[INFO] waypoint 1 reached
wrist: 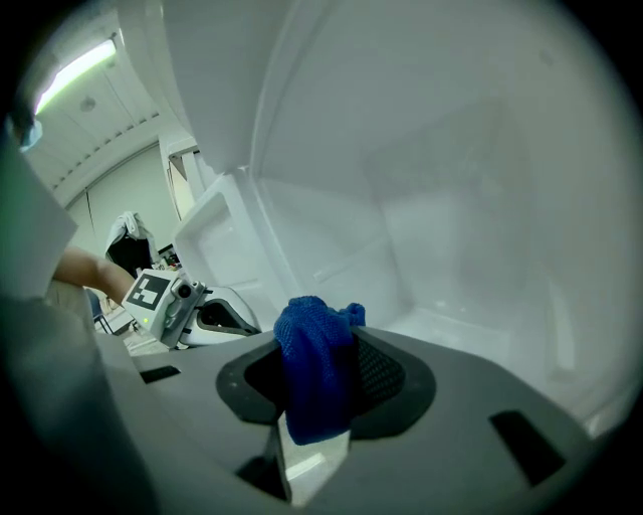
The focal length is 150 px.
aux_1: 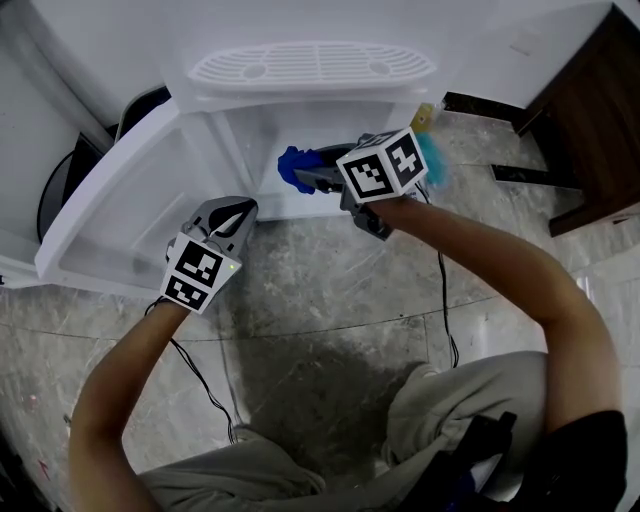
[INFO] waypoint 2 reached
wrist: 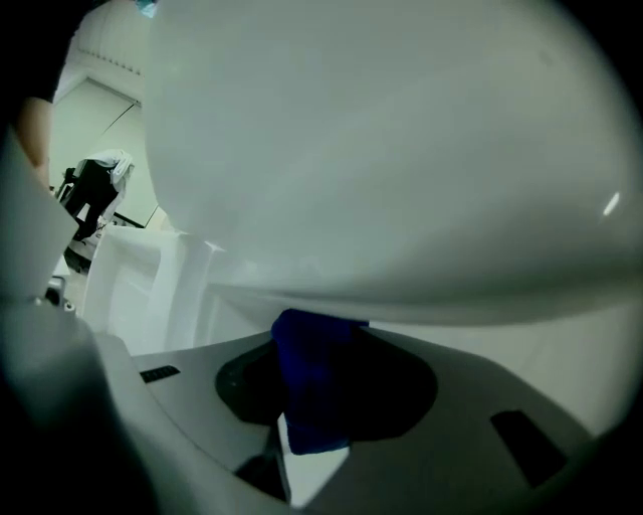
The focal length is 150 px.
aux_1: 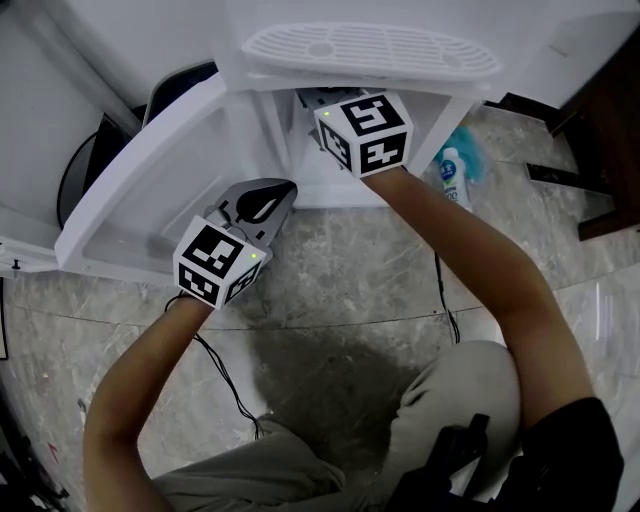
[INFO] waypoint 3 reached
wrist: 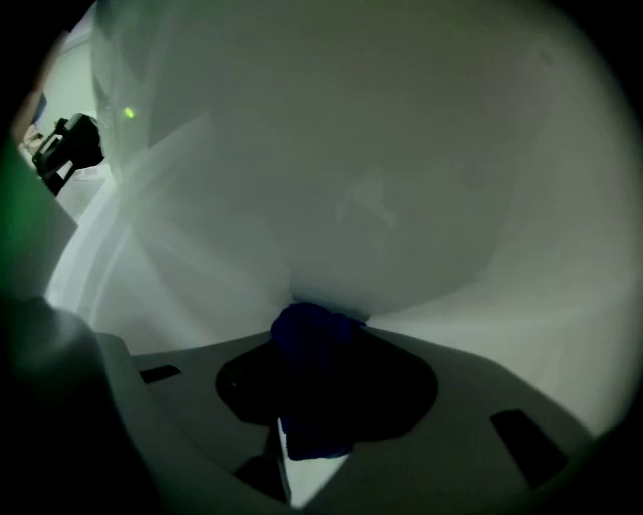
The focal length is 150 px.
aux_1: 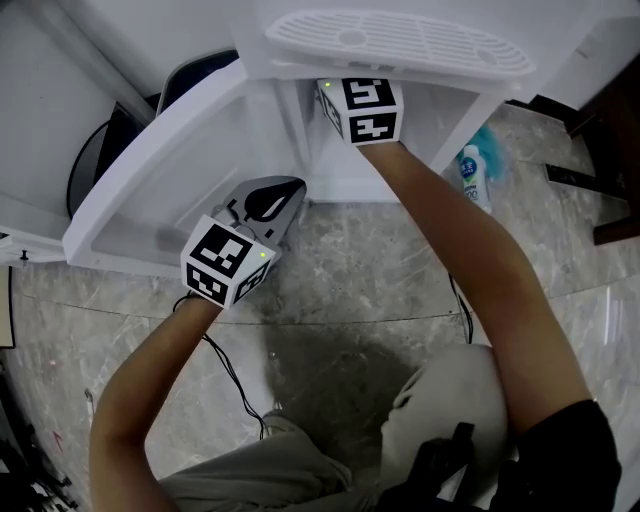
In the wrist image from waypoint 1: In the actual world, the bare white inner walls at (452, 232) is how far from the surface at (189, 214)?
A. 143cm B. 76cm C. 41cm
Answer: C.
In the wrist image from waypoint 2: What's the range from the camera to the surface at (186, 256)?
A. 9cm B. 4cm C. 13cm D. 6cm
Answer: A.
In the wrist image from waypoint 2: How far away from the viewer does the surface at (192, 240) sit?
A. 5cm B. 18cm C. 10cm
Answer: C.
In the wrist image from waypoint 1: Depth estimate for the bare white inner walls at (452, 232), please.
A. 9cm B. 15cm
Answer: B.
